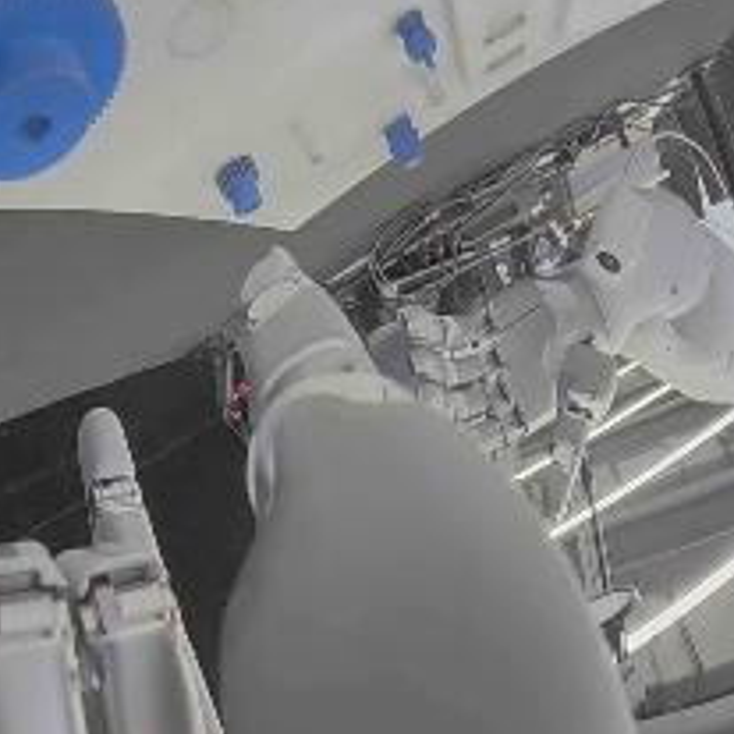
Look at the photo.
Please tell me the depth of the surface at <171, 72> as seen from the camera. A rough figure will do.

15 cm

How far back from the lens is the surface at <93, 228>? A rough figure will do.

21 cm

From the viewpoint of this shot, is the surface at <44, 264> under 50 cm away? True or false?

true

